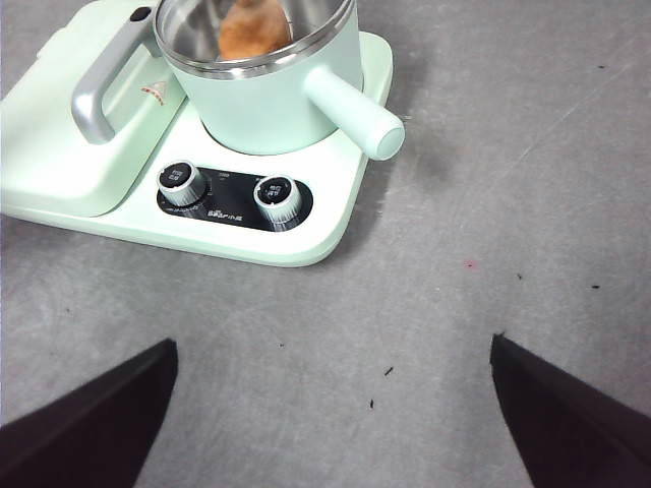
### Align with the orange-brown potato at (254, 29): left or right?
left

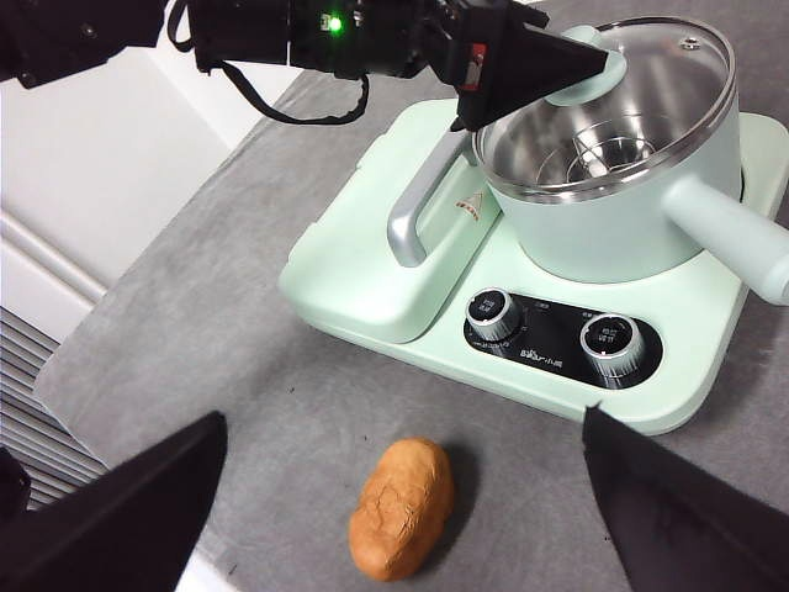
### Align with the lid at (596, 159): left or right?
right

